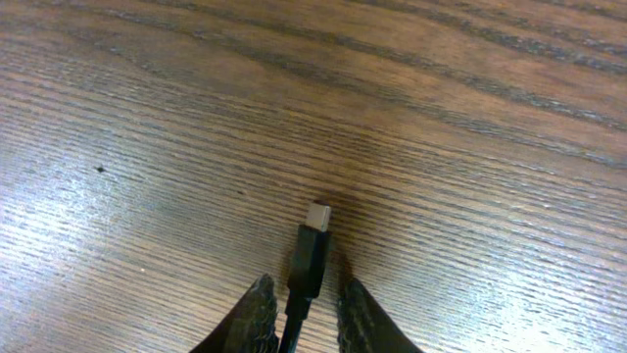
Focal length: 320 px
What distance separates the point at <476, 163> from the camera?
1) 0.084m 2) 0.127m

1)

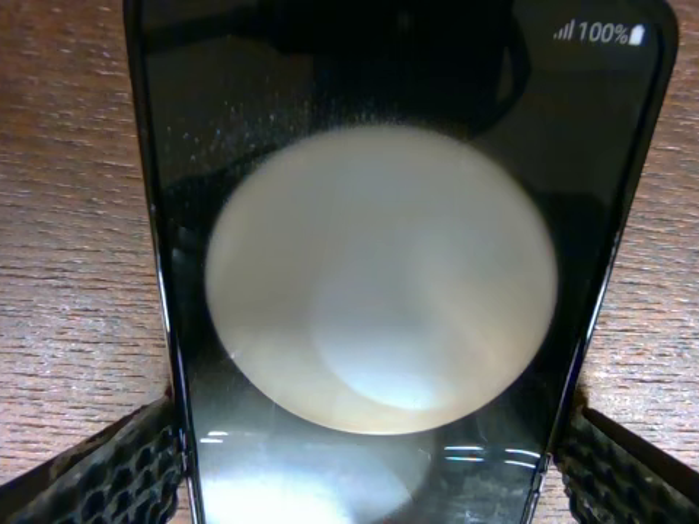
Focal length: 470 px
What distance separates the point at <373, 409> from the camera?
1) 0.239m 2) 0.082m 3) 0.168m 4) 0.117m

2)

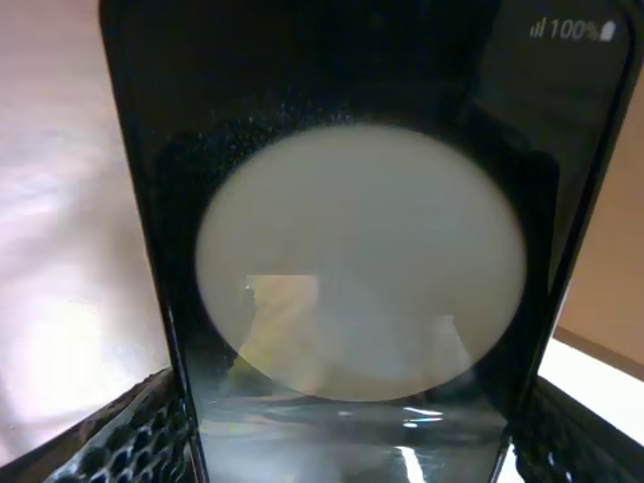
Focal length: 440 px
What distance separates the point at <535, 444> from the camera?
1) 0.124m 2) 0.058m 3) 0.085m 4) 0.040m

3)

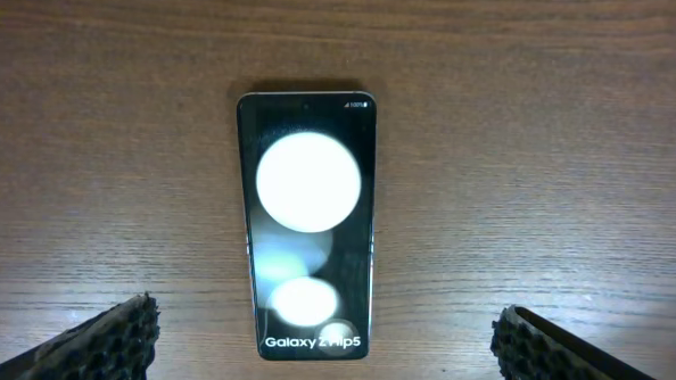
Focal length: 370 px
What distance separates the point at <296, 213> from the camera?
1) 0.206m 2) 0.119m 3) 0.069m

1)

